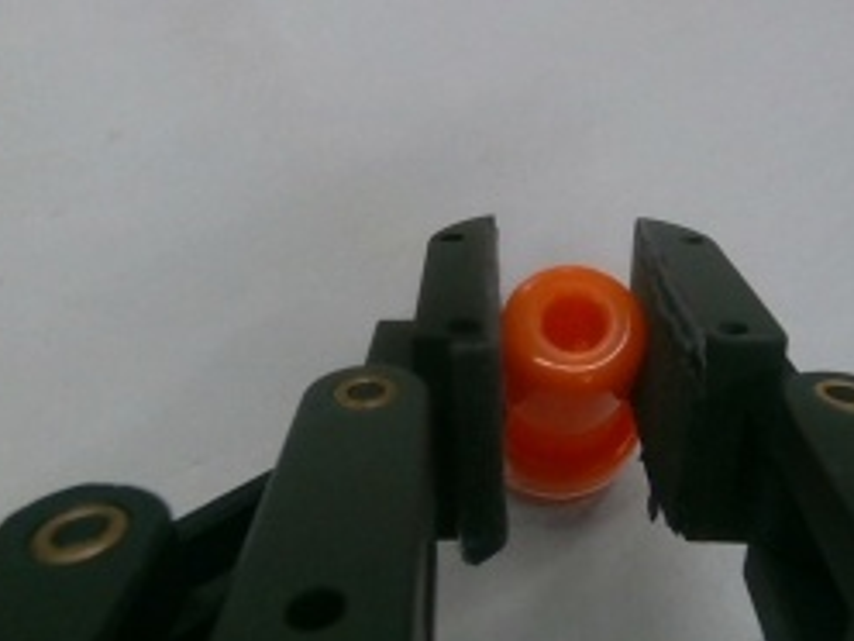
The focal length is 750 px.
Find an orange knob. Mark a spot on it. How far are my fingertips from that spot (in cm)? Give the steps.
Where the fingertips would meet: at (546, 322), depth ≈ 10.8 cm
Orange knob: at (569, 311), depth ≈ 10.2 cm
Forward = object depth − fingertip depth = 10.2 − 10.8 = -0.6 cm
Right of the fingertips ≈ 0.3 cm
Down from the fingertips ≈ -0.1 cm
Straight-line distance = √(forward² + right² + down²) = √((-0.6)² + 0.3² + (-0.1)²) = 0.7 cm
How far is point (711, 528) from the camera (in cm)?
9.0
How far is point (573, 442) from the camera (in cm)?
10.3
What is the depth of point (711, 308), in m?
0.087
